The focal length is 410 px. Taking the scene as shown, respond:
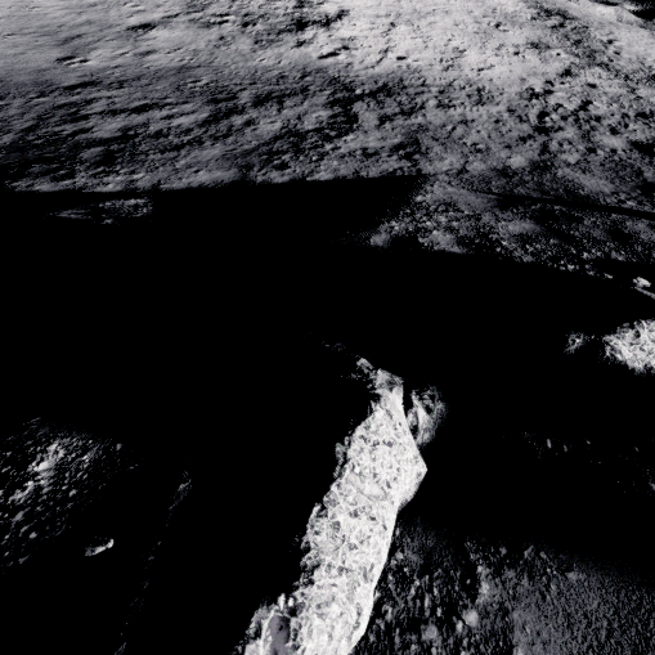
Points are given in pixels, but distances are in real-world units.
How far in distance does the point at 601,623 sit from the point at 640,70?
33.5 metres

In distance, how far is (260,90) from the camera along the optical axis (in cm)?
1315

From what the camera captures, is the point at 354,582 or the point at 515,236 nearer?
the point at 354,582

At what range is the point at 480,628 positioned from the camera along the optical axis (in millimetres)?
1382

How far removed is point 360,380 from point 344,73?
17188 mm

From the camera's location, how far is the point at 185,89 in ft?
41.6

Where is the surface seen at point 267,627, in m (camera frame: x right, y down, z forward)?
(-0.11, 0.56, 0.82)

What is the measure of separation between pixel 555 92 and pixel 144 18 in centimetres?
1799

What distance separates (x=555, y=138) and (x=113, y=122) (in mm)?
12705

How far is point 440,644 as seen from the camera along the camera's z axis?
134 cm

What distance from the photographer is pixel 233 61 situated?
50.0 feet

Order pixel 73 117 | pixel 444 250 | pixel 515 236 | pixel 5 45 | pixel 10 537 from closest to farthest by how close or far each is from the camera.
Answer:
1. pixel 10 537
2. pixel 444 250
3. pixel 515 236
4. pixel 73 117
5. pixel 5 45

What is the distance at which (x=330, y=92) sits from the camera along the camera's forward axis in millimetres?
13736

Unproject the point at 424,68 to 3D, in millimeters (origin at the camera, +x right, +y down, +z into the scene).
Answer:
(4306, -11539, 17491)

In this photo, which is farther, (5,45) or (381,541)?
(5,45)

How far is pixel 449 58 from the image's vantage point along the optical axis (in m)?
19.3

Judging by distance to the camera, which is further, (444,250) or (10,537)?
(444,250)

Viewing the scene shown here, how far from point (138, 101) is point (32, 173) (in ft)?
17.9

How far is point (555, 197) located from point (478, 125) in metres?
5.92

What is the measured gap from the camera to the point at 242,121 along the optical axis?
1120 centimetres

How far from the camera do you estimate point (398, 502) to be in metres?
1.24

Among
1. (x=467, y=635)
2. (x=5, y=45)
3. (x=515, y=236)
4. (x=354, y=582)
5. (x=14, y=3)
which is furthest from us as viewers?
(x=14, y=3)

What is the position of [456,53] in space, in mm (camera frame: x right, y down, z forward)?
(6631, -14131, 20111)
